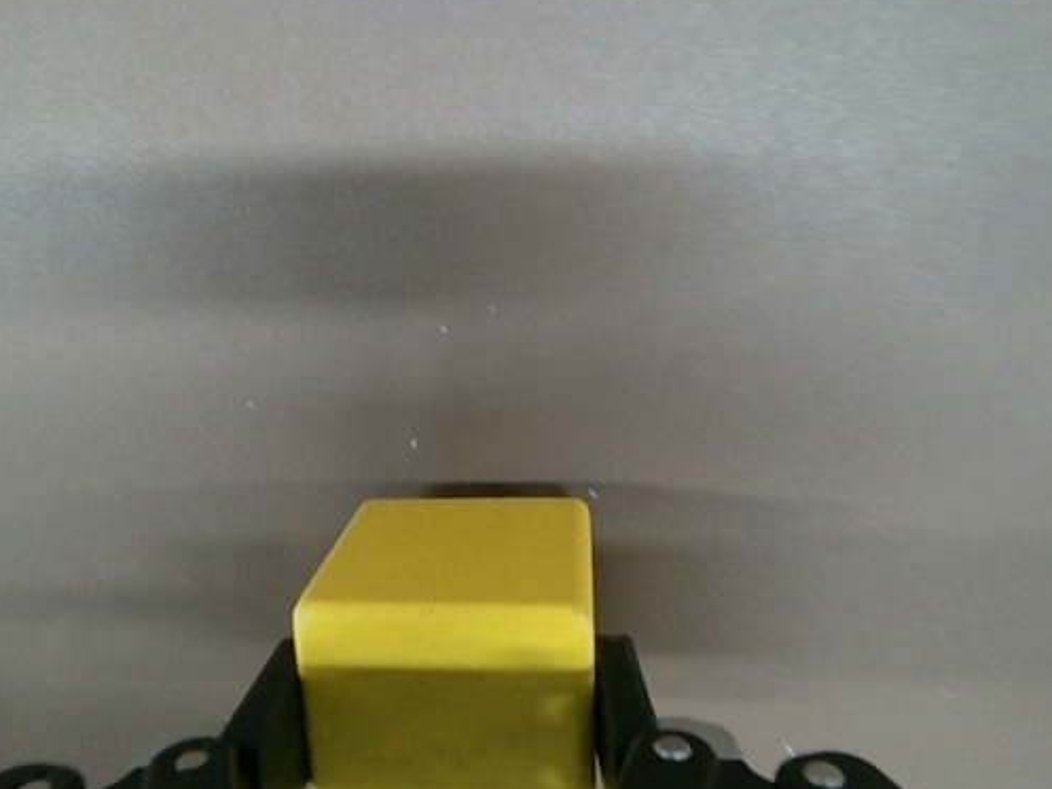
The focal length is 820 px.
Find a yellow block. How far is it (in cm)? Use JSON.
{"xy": [445, 614], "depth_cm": 13.8}
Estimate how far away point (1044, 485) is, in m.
0.179
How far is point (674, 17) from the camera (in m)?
0.166
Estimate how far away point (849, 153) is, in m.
0.168
